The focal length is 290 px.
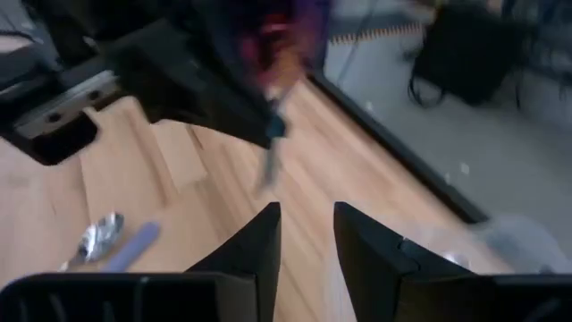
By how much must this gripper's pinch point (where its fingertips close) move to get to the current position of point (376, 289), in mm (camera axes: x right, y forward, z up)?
(12, -38, -13)

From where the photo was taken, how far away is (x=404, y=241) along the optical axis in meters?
0.074

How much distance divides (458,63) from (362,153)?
6.695 feet

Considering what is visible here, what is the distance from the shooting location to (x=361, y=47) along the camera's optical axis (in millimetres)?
2668

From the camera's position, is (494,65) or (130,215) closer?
(130,215)

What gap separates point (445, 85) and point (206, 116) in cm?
241.0

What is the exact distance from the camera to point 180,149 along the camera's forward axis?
399 millimetres

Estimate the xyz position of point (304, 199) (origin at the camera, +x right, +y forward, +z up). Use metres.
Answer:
(0.025, 0.363, -0.045)

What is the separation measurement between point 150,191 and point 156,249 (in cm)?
7.9

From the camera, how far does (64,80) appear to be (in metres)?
0.136

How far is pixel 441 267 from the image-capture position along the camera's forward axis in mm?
61

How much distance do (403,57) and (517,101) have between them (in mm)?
958

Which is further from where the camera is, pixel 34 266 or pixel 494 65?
pixel 494 65

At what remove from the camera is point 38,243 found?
289mm

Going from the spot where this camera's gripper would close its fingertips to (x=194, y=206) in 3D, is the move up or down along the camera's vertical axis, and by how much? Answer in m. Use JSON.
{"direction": "down", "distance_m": 0.032}

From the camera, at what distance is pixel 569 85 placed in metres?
2.145

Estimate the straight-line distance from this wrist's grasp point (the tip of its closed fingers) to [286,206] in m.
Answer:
0.247

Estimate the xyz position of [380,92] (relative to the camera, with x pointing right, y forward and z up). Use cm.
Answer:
(72.1, 216.5, 52.5)

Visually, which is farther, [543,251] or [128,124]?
[128,124]

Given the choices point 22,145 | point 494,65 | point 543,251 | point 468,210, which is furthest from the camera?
point 494,65

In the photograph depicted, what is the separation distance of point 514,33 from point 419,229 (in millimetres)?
2047

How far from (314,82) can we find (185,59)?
1.423 ft

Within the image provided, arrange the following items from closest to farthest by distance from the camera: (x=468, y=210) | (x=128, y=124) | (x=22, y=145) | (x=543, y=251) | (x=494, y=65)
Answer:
1. (x=22, y=145)
2. (x=543, y=251)
3. (x=468, y=210)
4. (x=128, y=124)
5. (x=494, y=65)

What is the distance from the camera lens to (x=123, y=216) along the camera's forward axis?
0.982 feet

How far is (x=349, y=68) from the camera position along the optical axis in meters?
2.379

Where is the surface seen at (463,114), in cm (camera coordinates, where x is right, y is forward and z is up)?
(128.0, 205.1, 34.1)

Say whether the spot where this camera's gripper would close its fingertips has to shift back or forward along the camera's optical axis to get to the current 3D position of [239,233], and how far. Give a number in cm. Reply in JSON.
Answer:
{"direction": "back", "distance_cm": 3.2}
